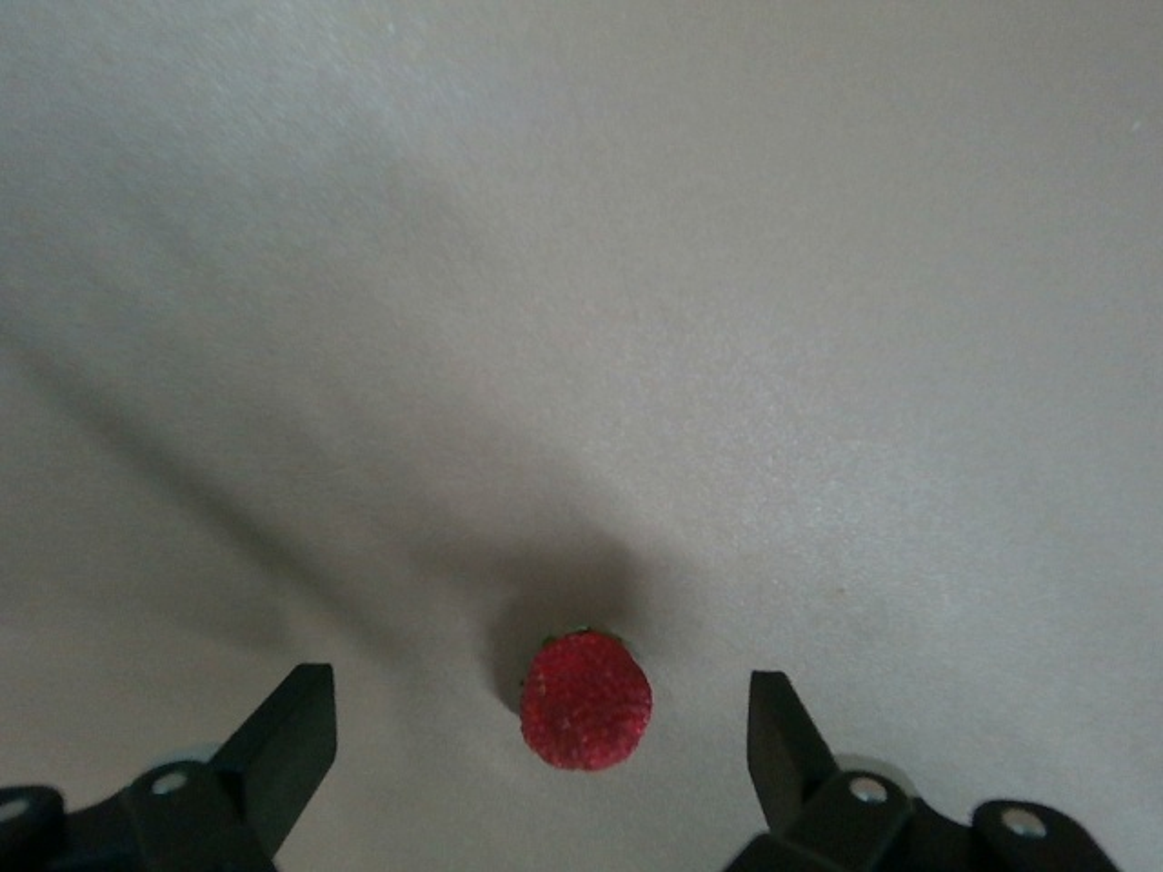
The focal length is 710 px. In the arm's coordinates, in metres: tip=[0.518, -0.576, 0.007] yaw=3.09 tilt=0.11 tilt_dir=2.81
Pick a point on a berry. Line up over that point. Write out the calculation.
Berry: pixel (586, 700)
Where the gripper would land: (543, 709)
Gap right in the image: about 0.010 m
Gap up in the image: about 0.008 m
Image right, in the arm's axes = (cos(yaw), sin(yaw)) = (cos(3.09), sin(3.09)) = (-0.999, 0.052)
Image up, in the arm's axes = (-sin(yaw), cos(yaw)) = (-0.052, -0.999)
Move = gap right * image right + gap up * image up = 0.010 * (-0.999, 0.052) + 0.008 * (-0.052, -0.999) = (-0.010, -0.007) m
Target = tip + move = (0.518, -0.576) + (-0.010, -0.007) = (0.508, -0.583) m
Distance to move = sqrt((-0.010)^2 + (-0.007)^2) = 0.012 m
Lined up before the move (within 0.02 m)? 0.012 < 0.02, so yes
